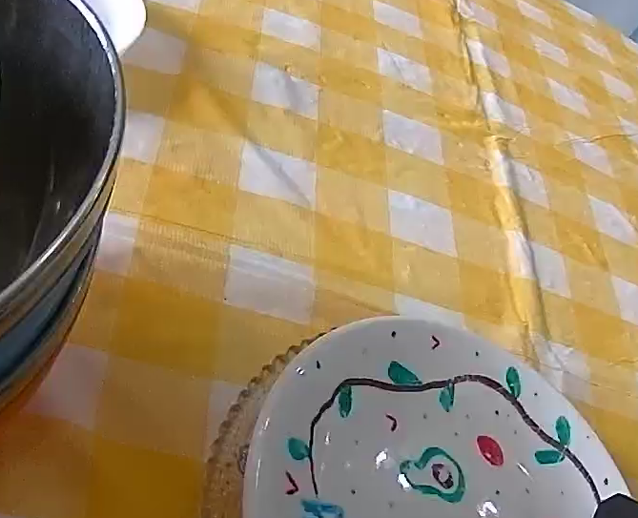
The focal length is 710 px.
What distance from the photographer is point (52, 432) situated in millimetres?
185

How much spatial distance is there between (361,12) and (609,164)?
0.581 feet

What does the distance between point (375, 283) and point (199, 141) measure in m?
0.09

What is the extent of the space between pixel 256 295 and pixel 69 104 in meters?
0.12

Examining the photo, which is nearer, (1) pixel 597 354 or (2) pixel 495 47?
(1) pixel 597 354

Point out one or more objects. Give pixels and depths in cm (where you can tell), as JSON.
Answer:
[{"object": "black bowl", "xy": [51, 68], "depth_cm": 14.6}, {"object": "clear glass plate", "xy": [228, 459]}]

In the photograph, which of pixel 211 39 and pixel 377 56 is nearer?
pixel 211 39

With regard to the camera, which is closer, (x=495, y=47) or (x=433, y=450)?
(x=433, y=450)

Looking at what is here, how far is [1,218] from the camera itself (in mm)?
150

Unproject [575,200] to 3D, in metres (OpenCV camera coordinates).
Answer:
(0.140, -0.036, 0.375)

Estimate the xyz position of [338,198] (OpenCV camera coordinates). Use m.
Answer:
(0.008, -0.025, 0.292)

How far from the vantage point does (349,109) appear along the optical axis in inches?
13.20

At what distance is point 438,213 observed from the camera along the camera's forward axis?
31.4cm

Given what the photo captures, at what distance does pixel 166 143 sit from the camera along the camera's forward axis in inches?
10.74

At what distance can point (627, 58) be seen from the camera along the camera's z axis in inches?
22.40

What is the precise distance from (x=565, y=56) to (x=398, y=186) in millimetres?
270

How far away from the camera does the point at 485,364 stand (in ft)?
0.76

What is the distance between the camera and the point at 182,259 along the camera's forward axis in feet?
0.79
